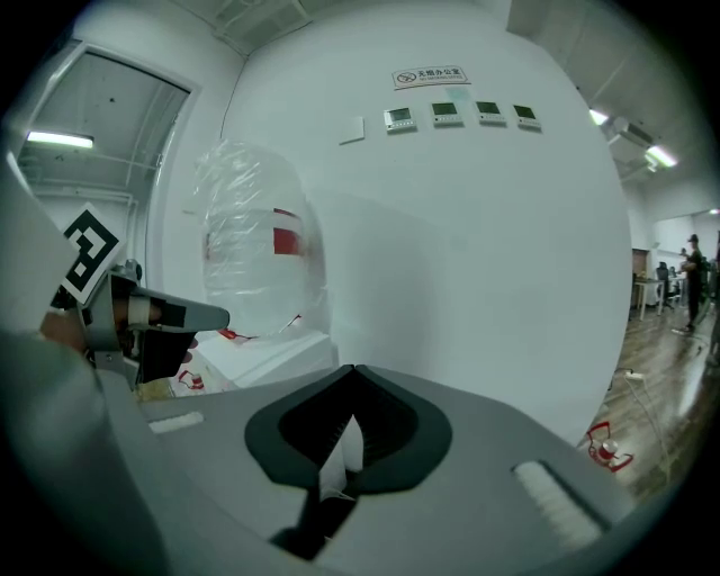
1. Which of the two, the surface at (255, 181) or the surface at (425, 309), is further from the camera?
the surface at (425, 309)
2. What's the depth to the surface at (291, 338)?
390 millimeters
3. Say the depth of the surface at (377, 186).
414 millimeters
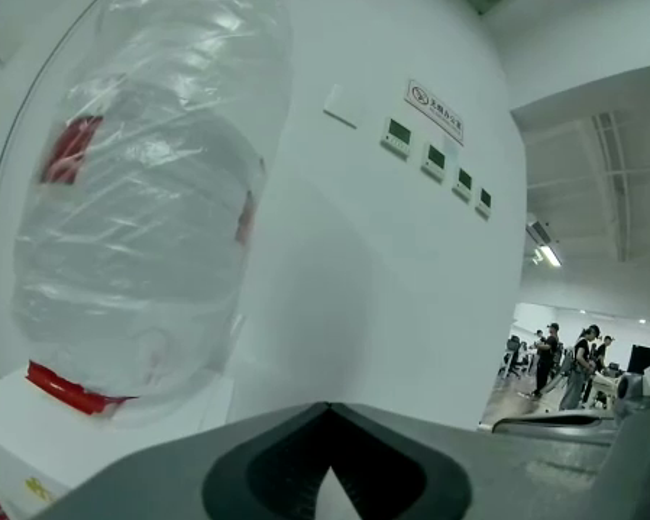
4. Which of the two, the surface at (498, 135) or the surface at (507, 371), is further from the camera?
the surface at (507, 371)
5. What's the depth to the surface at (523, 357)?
3797 millimeters
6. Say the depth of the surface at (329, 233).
442 millimeters
